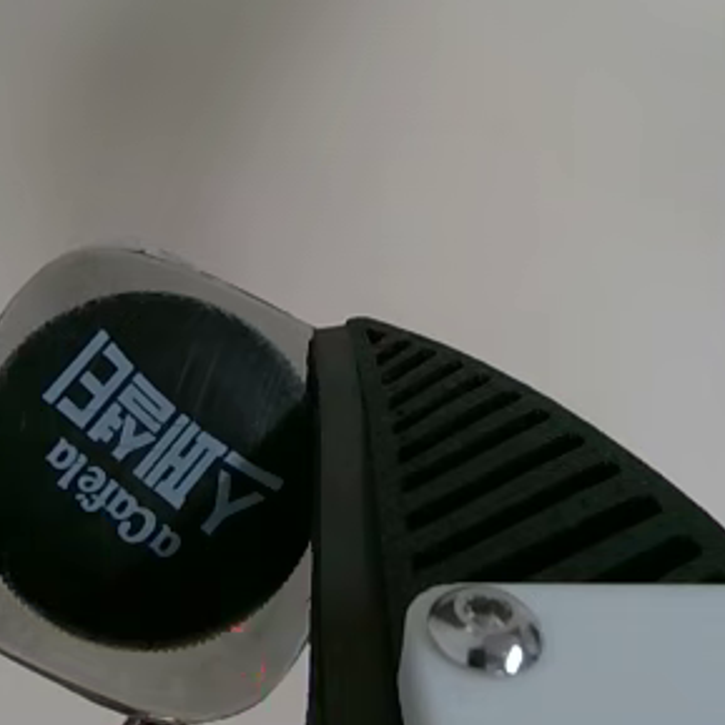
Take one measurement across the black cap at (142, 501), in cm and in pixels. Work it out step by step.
Physical size: about 3.9 cm
Endpoints: (142, 294), (142, 645)
Size in the image = 645 - 294 = 351 px
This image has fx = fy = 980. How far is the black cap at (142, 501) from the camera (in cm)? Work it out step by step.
Depth = focal length * physical size / size in the image = 980 * 3.9 / 351 = 10.9 cm
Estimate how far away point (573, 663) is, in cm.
6.5
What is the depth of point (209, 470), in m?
0.108
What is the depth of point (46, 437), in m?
0.107
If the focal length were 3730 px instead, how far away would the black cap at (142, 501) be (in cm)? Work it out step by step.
Depth = focal length * physical size / size in the image = 3730 * 3.9 / 351 = 41.4 cm
